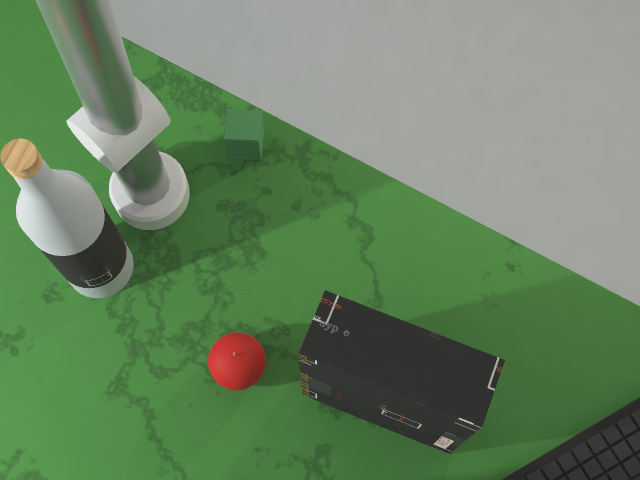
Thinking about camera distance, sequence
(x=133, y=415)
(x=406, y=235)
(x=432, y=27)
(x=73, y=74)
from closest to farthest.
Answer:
1. (x=73, y=74)
2. (x=133, y=415)
3. (x=406, y=235)
4. (x=432, y=27)

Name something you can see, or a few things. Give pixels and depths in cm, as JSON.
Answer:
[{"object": "block", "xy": [244, 134], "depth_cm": 103.4}, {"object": "box", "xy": [396, 373], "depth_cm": 78.7}]

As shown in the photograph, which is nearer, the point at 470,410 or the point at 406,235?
the point at 470,410

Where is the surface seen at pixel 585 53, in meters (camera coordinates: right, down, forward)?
(0.645, -0.453, 2.207)

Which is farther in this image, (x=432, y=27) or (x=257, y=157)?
(x=432, y=27)

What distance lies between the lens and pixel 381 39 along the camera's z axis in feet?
7.277

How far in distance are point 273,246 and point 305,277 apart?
0.053m

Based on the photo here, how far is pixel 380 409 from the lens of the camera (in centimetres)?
88.6

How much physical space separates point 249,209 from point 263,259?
0.210ft

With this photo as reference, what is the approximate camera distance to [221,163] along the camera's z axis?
42.58 inches

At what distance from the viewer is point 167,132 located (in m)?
1.095

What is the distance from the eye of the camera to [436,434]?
89.1 centimetres

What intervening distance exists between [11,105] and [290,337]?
44.8cm

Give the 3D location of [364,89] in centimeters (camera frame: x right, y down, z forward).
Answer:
(10.6, -36.0, 217.2)

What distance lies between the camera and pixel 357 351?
2.605 feet

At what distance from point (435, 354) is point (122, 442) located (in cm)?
37.8

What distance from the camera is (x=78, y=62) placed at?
2.354 feet

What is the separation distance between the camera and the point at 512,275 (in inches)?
40.78
